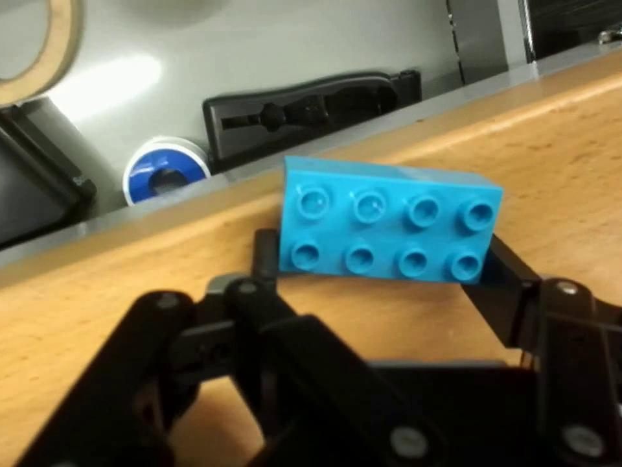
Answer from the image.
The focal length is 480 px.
Input: Can u tell how long the cyan Lego @ 391,223 is
(in centimeters) Just the number.
Output: 6.2
Input: Find the true width of the cyan Lego @ 391,223. (in centimeters) Just the number.
Output: 3.4
Input: what is distance of the cyan Lego @ 391,223 to the camera
(in centimeters) Just the number.
Output: 14.1
